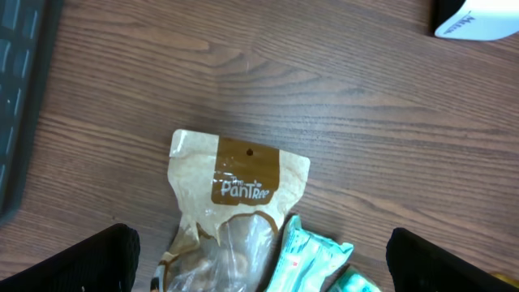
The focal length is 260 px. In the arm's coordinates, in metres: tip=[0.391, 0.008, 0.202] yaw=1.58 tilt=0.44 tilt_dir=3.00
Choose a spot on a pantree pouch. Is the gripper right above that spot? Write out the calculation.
Pantree pouch: at (237, 178)
Going straight down, the gripper lands at: (246, 178)
Error right in the image ~ -0.009 m
Error up in the image ~ 0.000 m
Image right, in the arm's axes = (cos(yaw), sin(yaw)) = (cos(1.58), sin(1.58)) = (-0.009, 1.000)
Image up, in the arm's axes = (-sin(yaw), cos(yaw)) = (-1.000, -0.009)
Move = error right * image right + error up * image up = -0.009 * (-0.009, 1.000) + 0.000 * (-1.000, -0.009) = (0.000, -0.009) m
Target = tip + move = (0.391, 0.008) + (0.000, -0.009) = (0.391, -0.001) m
Distance to move = sqrt(0.000**2 + (-0.009)**2) = 0.009 m
Lined up (within 0.02 m)? 0.009 < 0.02, so yes
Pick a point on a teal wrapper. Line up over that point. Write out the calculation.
Teal wrapper: at (312, 255)
Going straight down, the gripper lands at: (246, 178)
Error right in the image ~ 0.071 m
Error up in the image ~ -0.084 m
Image right, in the arm's axes = (cos(yaw), sin(yaw)) = (cos(1.58), sin(1.58)) = (-0.009, 1.000)
Image up, in the arm's axes = (-sin(yaw), cos(yaw)) = (-1.000, -0.009)
Move = error right * image right + error up * image up = 0.071 * (-0.009, 1.000) + (-0.084) * (-1.000, -0.009) = (0.083, 0.072) m
Target = tip + move = (0.391, 0.008) + (0.083, 0.072) = (0.474, 0.080) m
Distance to move = sqrt(0.083**2 + 0.072**2) = 0.110 m
Lined up to begin with (within 0.02 m)? 0.110 >= 0.02, so no
